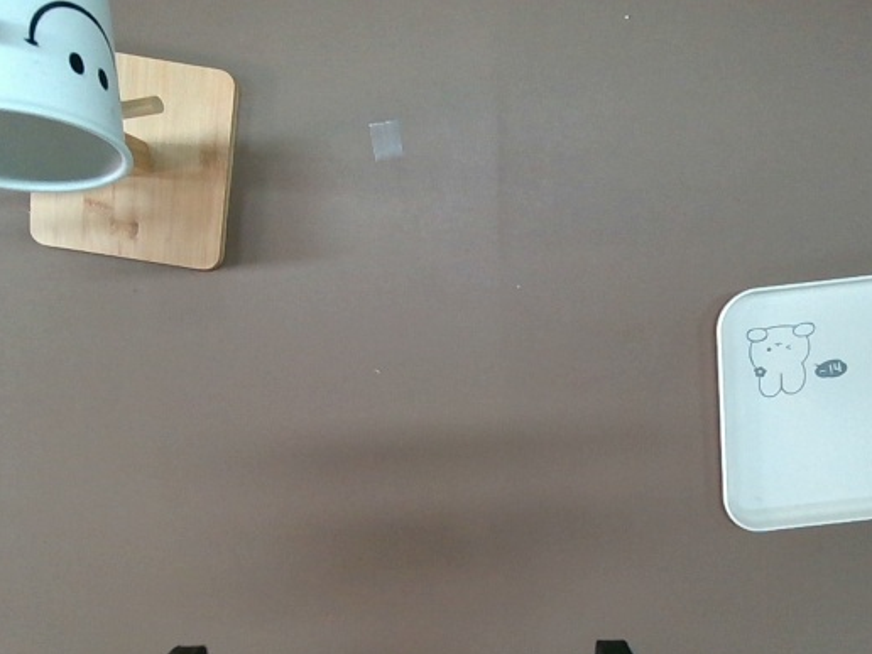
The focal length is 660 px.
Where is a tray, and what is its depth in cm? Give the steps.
Location: (854, 377)
Opposite edges: (842, 279), (867, 518)
Apparent span = sqrt((867 - 842)**2 + (518 - 279)**2) = 240 px
True span ~ 21.9 cm
Depth = focal length * true span / apparent span = 660 * 21.9 / 240 = 60.2 cm
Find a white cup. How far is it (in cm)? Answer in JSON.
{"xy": [9, 81], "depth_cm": 26.1}
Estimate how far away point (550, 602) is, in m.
0.613
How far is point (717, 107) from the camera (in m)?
0.536
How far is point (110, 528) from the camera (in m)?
0.601
